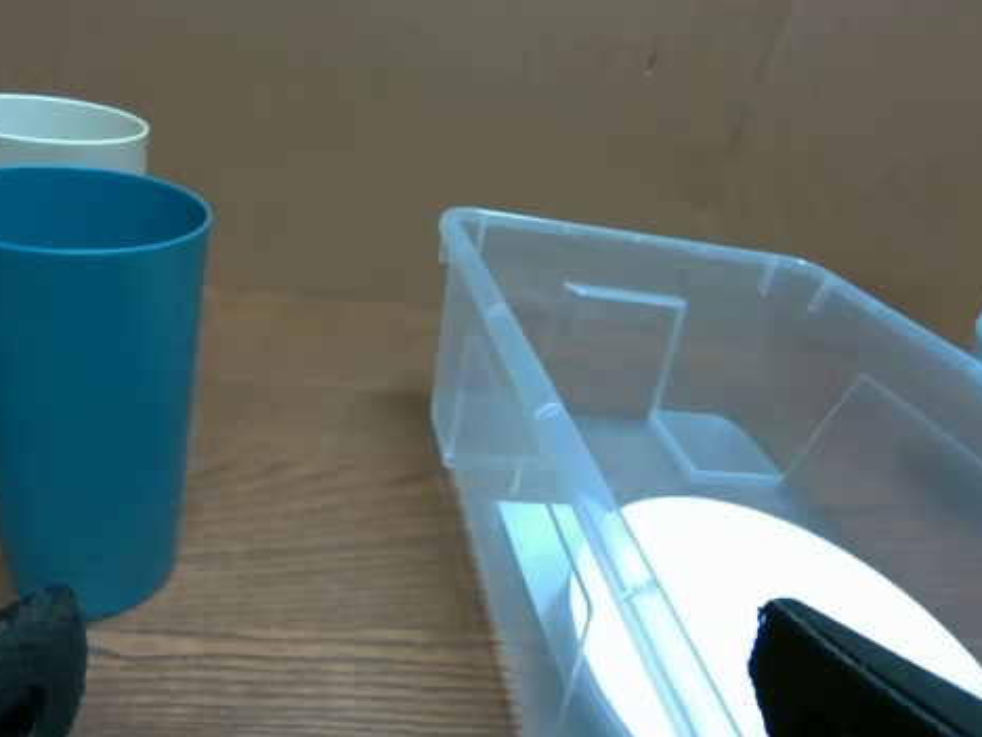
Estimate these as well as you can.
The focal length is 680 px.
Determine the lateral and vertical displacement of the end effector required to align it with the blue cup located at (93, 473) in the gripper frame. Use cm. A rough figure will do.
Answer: Left 12 cm / down 6 cm.
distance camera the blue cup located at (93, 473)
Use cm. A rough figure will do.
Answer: 24 cm.
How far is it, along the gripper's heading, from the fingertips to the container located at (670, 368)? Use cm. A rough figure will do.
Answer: 38 cm.
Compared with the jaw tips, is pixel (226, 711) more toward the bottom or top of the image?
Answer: Bottom.
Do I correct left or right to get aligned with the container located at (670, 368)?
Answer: Right.
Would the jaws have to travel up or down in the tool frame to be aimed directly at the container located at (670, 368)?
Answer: Down.
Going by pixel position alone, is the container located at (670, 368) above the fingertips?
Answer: Yes.
